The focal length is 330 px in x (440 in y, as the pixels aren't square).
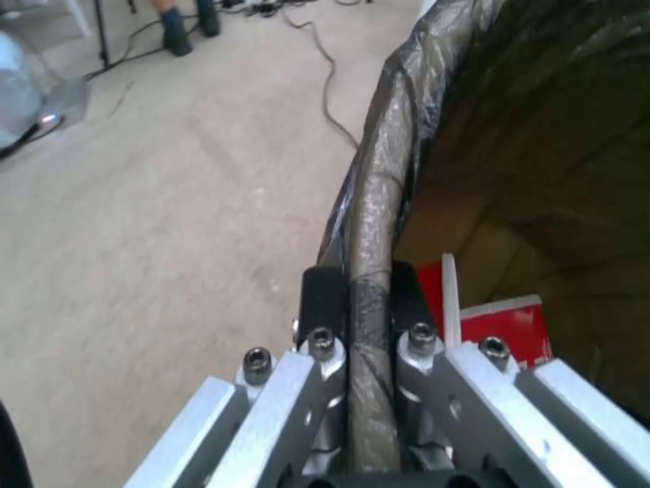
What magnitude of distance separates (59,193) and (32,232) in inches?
4.85

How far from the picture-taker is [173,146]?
1.049 meters

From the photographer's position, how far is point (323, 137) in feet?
3.262

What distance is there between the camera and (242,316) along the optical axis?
67.0 centimetres

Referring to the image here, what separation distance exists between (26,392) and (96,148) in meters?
0.663

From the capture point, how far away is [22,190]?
3.225ft

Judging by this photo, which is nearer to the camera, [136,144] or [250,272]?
[250,272]

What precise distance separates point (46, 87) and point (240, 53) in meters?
0.785

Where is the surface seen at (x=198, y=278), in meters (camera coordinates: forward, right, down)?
(0.738, -0.280, 0.053)

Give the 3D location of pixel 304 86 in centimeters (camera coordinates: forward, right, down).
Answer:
(118.6, -7.0, -43.0)

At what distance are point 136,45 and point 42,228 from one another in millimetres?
969

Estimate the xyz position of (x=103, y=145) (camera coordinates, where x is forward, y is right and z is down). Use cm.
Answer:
(108.3, -72.4, -25.0)

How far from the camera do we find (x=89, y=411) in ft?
1.930

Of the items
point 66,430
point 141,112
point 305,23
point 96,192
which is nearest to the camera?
point 66,430

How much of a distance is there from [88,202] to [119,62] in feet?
2.611

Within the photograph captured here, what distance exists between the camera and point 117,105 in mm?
1237

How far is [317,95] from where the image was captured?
1.140m

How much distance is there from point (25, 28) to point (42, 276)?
5.721 feet

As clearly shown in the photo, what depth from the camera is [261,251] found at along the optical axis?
76.3 cm

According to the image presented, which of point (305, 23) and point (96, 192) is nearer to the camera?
point (96, 192)

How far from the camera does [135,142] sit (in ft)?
3.539

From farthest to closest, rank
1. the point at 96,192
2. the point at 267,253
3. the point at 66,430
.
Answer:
the point at 96,192 > the point at 267,253 > the point at 66,430

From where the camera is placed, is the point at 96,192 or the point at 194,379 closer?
the point at 194,379
